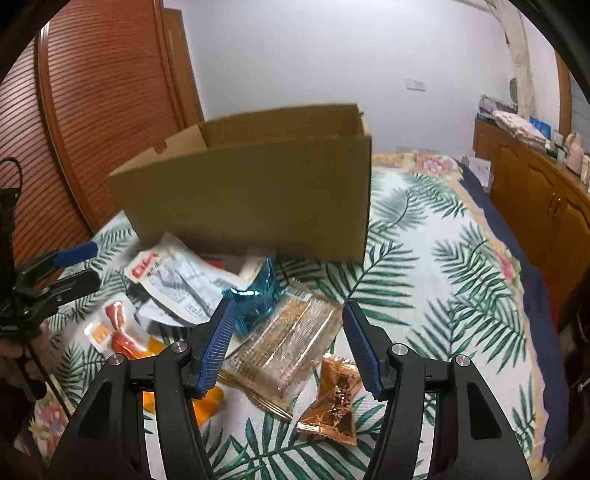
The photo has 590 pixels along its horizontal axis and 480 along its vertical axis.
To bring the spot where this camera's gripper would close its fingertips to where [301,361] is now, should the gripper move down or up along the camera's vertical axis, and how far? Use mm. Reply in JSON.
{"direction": "down", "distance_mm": 39}

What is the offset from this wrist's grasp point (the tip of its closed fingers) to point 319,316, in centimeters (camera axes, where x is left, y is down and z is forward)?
(-2.1, 1.4, 2.6)

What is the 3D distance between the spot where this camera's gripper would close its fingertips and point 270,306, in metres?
0.042

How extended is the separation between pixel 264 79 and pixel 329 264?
2042 mm

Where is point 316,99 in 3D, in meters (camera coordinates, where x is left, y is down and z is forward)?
(-0.234, -1.244, 1.647)

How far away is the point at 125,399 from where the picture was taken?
0.046 m

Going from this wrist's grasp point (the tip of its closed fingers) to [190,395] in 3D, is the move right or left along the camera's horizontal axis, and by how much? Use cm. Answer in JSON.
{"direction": "left", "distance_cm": 3.5}

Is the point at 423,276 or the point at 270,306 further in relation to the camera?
the point at 423,276

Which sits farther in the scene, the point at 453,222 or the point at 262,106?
the point at 262,106

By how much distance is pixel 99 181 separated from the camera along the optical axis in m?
0.629

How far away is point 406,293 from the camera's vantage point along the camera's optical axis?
18.1cm

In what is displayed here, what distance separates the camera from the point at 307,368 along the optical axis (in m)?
0.137

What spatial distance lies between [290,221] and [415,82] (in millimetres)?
1993

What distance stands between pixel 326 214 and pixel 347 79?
1.894 meters

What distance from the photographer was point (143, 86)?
2.329ft

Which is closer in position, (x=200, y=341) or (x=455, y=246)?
(x=200, y=341)

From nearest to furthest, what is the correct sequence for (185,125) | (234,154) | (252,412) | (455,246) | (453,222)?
(252,412) < (234,154) < (455,246) < (453,222) < (185,125)

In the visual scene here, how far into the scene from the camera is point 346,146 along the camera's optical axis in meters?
0.143

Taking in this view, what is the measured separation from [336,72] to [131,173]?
1.906 metres

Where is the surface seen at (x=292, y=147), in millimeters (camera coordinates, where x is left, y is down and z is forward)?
(-2, -70, 152)

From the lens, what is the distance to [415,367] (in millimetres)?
63

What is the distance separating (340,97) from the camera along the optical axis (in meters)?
1.582

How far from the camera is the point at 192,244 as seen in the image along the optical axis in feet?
0.847

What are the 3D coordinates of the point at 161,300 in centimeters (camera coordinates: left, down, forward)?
(11.7, 5.1, 18.1)

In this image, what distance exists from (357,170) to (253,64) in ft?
6.836

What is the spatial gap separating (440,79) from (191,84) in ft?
7.343

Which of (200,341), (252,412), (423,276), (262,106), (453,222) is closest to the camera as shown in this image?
(200,341)
